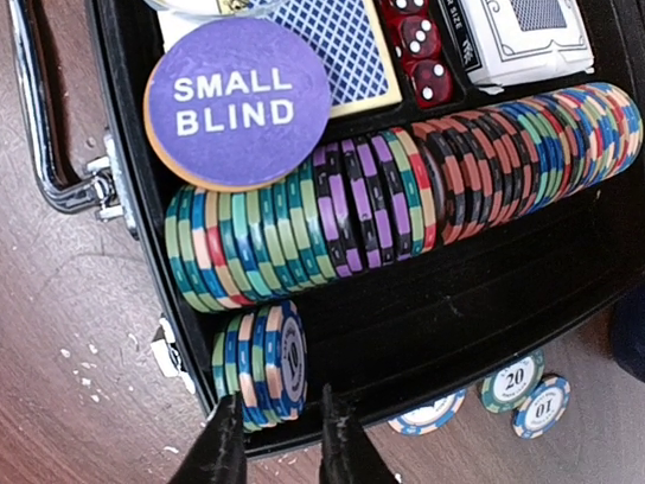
Q: Sweeping left in the camera image, does the gripper travel toward or away from the case handle?
A: toward
Q: If a tool must reach the case handle from the side not facing the blue-white poker chip at (429, 418), is that left or right, from the camera's view?
A: left
Q: Suppose a depth sensor's output is colored so far things are bright and near things are dark. Which of the blue-white poker chip at (429, 418) or the purple disc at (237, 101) shows up brighter?
A: the blue-white poker chip
Q: With one ping from a sonar on the camera, would it pick up the echo off the purple disc after the one off the blue-white poker chip at (429, 418)?
A: no
Q: If I stand where the camera is, which way do I move my hand to go from the blue-white poker chip at (429, 418) to the purple disc, left or right?
A: left
